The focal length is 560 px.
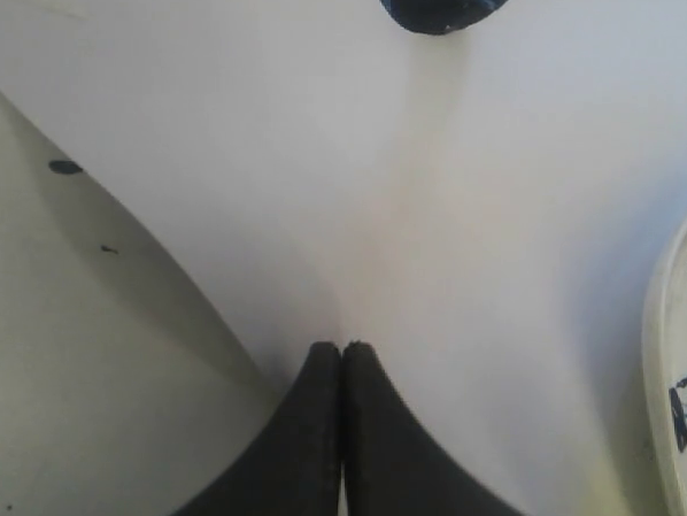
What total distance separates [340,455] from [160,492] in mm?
38

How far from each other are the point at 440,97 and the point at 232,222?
7.8 centimetres

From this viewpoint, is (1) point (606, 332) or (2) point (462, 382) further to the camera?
(1) point (606, 332)

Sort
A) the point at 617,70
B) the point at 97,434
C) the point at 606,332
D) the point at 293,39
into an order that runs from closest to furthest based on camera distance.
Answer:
the point at 97,434 → the point at 293,39 → the point at 606,332 → the point at 617,70

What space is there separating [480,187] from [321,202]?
0.055 metres

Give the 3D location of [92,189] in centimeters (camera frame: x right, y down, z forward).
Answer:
(-5.0, -1.4, 11.3)

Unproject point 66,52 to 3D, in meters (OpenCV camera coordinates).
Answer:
(-0.056, -0.042, 0.113)

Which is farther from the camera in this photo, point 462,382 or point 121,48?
point 462,382

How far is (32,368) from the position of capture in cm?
10.2

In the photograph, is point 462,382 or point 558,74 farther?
point 558,74

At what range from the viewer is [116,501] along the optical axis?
0.342ft

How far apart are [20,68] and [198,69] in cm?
3.6

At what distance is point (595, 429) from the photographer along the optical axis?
0.555ft

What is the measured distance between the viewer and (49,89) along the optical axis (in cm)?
11.0

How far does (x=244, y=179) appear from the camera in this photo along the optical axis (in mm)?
128

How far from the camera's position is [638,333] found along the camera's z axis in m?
0.192

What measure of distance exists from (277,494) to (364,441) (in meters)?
0.017

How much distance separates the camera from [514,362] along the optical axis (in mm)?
159

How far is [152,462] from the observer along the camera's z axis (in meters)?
0.109

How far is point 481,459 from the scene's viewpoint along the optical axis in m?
0.147

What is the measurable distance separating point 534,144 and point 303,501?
5.95 inches

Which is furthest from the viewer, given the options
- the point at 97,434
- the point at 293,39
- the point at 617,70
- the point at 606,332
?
the point at 617,70

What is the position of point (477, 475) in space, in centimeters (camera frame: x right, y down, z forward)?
(3.3, 5.4, 14.6)
